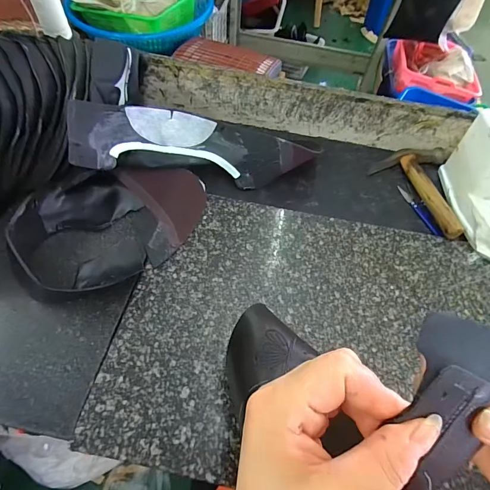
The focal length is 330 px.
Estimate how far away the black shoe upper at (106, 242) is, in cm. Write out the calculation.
Edge pixels: (8, 253), (205, 192)
Physical size: about 27.2 cm
Apparent size = sqrt((205 - 8)^2 + (253 - 192)^2) = 206 px
Distance from the camera = focal length * physical size / apparent size = 330 * 27.2 / 206 = 43.6 cm
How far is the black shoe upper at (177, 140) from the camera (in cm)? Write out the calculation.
Edge pixels: (66, 118), (318, 153)
Physical size: about 38.4 cm
Apparent size = sqrt((318 - 66)^2 + (153 - 118)^2) = 254 px
Distance from the camera = focal length * physical size / apparent size = 330 * 38.4 / 254 = 49.9 cm
